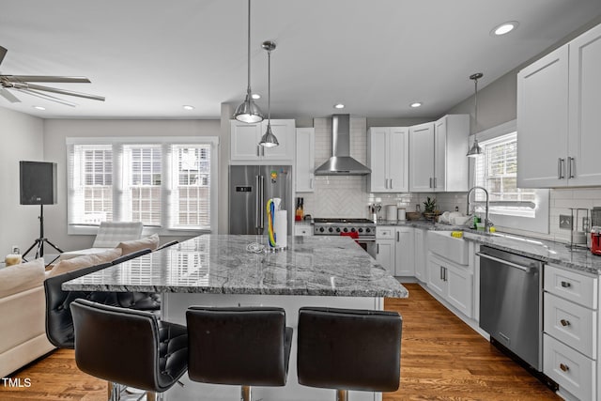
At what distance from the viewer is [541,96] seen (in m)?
2.26

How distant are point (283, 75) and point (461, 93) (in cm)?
237

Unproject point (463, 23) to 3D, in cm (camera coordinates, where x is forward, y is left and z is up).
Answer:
(227, -127, 138)

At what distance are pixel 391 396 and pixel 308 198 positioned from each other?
340 centimetres

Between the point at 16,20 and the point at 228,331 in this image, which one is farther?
the point at 16,20

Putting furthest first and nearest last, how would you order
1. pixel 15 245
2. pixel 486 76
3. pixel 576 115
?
pixel 15 245
pixel 486 76
pixel 576 115

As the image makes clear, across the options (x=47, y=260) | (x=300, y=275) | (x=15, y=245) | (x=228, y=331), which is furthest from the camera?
(x=15, y=245)

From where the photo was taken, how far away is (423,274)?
158 inches

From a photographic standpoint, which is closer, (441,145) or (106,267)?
(106,267)

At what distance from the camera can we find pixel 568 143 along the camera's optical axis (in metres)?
2.03

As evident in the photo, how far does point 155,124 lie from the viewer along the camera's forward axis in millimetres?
5219

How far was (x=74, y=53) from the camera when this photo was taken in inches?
111

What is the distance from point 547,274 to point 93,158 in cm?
642

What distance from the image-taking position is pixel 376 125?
499cm

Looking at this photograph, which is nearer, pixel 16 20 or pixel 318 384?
pixel 318 384

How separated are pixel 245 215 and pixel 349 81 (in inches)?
89.7

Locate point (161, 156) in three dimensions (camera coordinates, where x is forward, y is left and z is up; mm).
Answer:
(5164, 2455, 782)

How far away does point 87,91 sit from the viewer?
12.7 ft

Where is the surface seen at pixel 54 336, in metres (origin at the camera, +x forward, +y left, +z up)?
(1.42, 1.20, -0.66)

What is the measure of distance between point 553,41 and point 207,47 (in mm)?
3103

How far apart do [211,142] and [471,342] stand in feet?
15.2

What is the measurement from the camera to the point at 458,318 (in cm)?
316

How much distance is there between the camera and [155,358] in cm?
102
